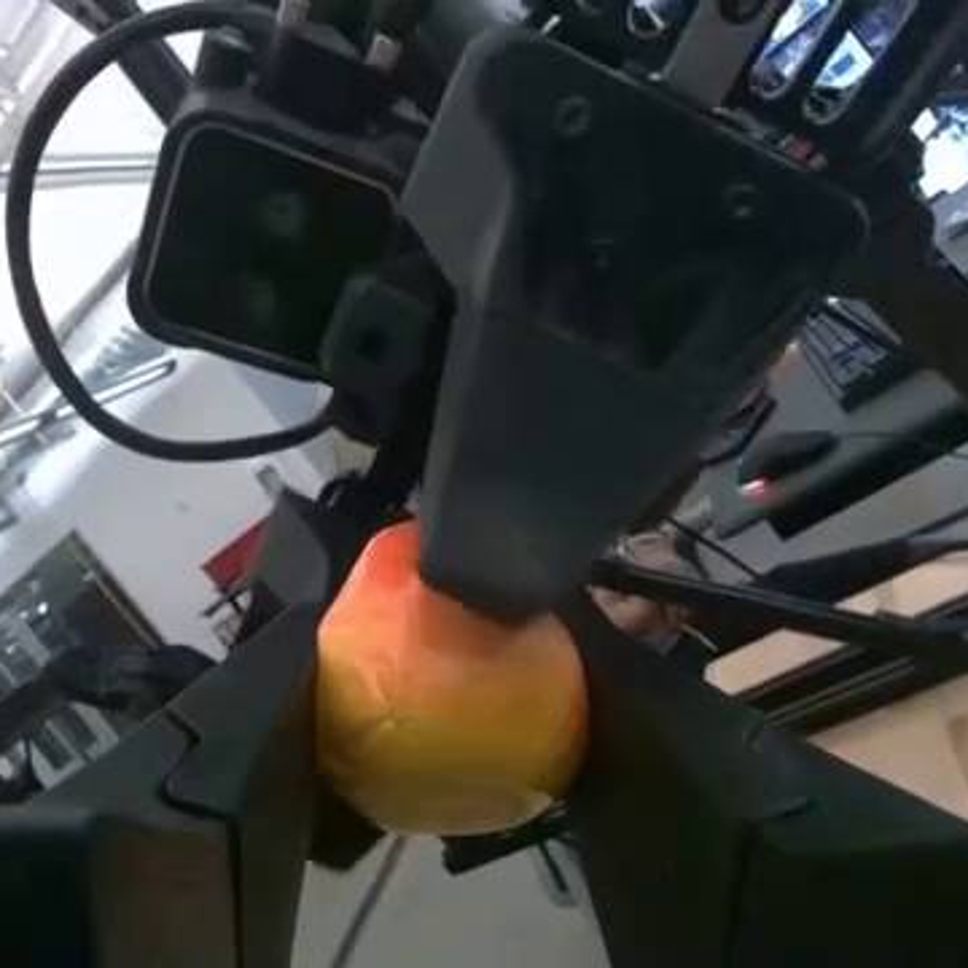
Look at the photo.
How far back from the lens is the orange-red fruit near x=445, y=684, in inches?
3.2 in from the camera.
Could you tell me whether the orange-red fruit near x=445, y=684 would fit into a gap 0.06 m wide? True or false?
true
